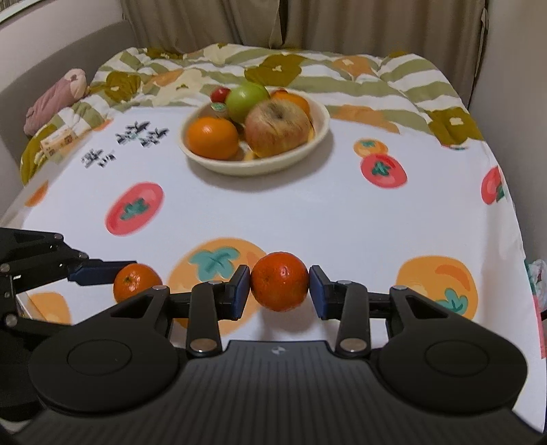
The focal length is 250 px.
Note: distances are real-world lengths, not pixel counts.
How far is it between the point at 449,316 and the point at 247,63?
47.79 inches

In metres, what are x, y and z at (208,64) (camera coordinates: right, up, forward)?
(-0.325, 0.694, 1.041)

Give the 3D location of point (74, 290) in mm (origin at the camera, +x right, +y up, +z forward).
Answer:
(-223, -88, 204)

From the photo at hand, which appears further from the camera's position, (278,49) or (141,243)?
(278,49)

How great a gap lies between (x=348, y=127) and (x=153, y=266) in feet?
1.025

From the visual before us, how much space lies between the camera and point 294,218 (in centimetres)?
25.1

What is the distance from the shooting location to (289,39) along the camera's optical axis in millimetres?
1103

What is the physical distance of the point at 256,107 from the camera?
26.3 cm

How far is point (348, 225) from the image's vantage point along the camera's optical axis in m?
0.241

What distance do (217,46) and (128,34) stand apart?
0.726 m

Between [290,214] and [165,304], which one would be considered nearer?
[165,304]

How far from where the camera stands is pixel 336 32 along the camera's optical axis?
41.54 inches

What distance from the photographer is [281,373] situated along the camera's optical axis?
46mm

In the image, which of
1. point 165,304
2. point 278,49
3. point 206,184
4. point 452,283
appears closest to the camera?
point 165,304

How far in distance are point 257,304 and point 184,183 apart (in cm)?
17.6

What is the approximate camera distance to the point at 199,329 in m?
0.063

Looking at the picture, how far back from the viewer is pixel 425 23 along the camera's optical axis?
84.1cm

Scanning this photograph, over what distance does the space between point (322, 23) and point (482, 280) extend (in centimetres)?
133.1

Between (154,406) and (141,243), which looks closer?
(154,406)

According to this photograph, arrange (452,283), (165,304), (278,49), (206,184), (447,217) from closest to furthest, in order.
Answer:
(165,304), (452,283), (447,217), (206,184), (278,49)

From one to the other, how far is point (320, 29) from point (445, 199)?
122.5 cm

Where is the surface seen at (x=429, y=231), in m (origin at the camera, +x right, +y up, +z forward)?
(0.156, -0.022, 0.227)

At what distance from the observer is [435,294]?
0.606ft
